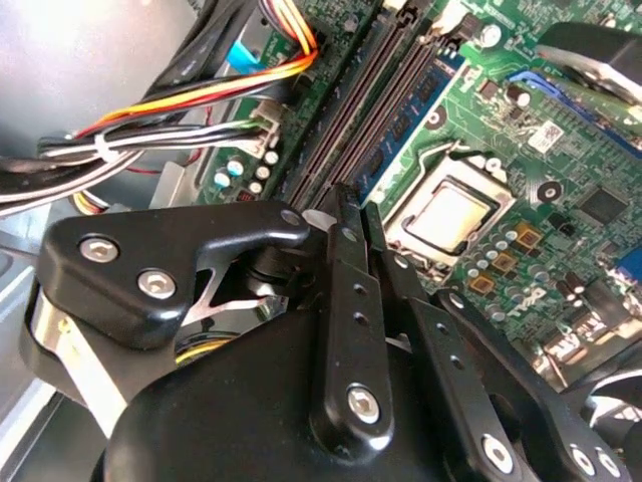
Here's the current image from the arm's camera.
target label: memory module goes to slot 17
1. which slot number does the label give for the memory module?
slot 17
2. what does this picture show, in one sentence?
it's a close view of a black robotic gripper over a green computer motherboard inside a metal case.
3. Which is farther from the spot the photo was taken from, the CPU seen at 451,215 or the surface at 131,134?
The CPU seen at 451,215
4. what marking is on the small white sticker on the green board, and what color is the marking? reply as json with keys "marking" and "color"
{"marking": "square 2d code", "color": "black"}
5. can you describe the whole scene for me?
a black robotic gripper with several finger-like parts is reaching into an open computer case. under it is a green circuit board with a square metal-topped chip, memory slots and lots of small components. bundles of colored wires run along the upper left, next to bare metal panels.
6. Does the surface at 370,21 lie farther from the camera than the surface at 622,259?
No
